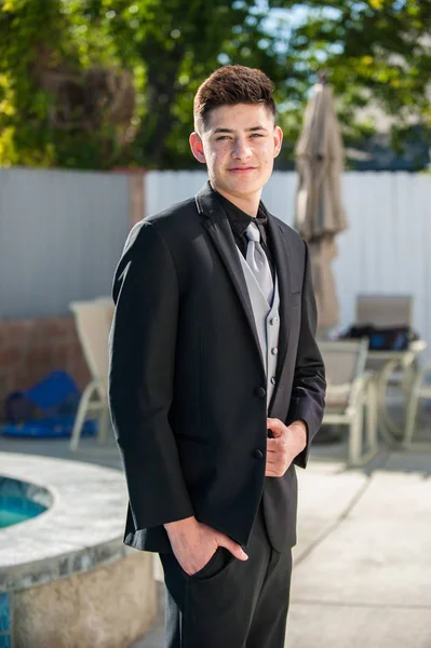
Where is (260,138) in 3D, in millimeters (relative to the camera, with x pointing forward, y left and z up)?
(2350, -90, 369)

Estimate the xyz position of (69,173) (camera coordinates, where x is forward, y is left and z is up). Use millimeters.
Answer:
(10602, 1309, 1353)

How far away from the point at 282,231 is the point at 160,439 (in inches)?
22.3

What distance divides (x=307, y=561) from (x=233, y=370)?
123 inches

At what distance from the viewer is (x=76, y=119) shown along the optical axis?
14352mm

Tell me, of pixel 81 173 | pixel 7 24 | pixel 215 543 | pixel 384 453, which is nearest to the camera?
pixel 215 543

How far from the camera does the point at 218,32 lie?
49.8ft

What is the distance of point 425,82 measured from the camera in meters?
17.0

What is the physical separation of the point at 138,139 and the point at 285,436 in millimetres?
14789

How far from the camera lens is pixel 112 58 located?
16.5 meters

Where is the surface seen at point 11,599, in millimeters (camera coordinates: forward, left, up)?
(3703, 640, -866)

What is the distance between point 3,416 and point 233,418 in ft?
25.2

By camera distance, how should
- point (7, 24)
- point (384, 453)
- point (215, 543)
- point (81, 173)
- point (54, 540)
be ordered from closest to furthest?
point (215, 543) → point (54, 540) → point (384, 453) → point (81, 173) → point (7, 24)

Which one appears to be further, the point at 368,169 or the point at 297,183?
the point at 368,169

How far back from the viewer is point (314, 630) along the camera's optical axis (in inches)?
167

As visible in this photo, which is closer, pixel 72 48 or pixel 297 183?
pixel 297 183

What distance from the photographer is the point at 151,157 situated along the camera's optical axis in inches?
672

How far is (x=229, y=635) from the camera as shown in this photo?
228 centimetres

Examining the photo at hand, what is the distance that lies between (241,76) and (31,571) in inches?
76.9

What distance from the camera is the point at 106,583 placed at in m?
3.97

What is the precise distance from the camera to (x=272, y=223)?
2467mm

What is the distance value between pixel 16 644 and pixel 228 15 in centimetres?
1271

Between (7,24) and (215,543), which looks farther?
(7,24)
